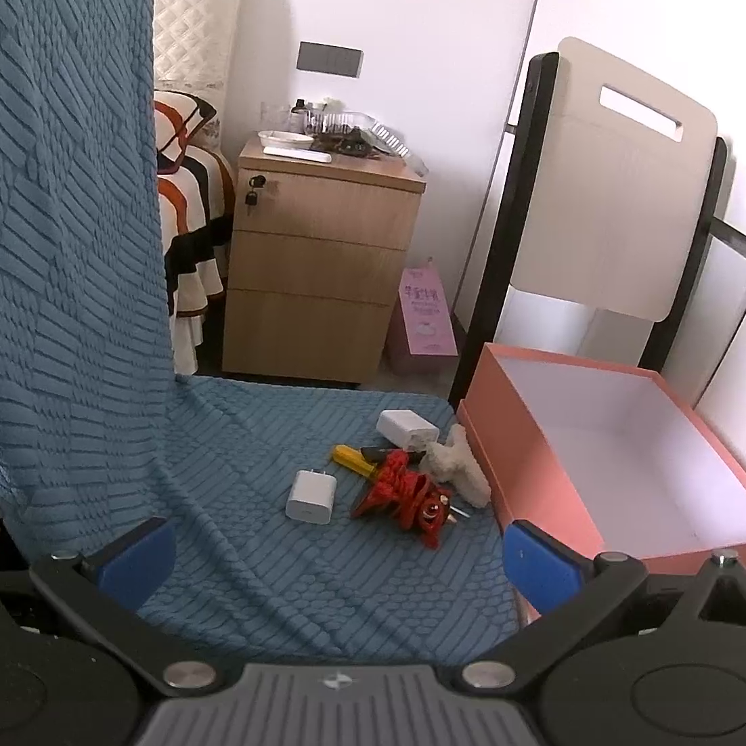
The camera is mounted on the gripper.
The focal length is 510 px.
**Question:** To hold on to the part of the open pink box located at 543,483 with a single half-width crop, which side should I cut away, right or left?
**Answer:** left

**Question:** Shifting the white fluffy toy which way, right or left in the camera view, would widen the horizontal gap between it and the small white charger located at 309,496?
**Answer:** right

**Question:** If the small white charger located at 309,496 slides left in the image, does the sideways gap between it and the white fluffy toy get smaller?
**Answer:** no

